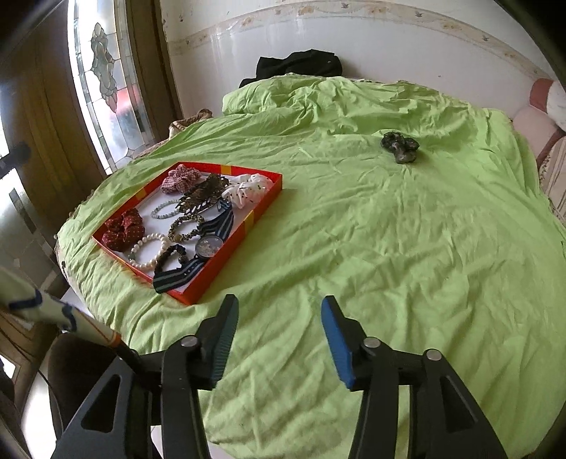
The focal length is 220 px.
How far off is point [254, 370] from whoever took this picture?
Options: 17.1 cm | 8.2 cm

17.1 cm

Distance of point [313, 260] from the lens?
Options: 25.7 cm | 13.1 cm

25.7 cm

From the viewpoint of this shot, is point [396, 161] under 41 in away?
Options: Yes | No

Yes

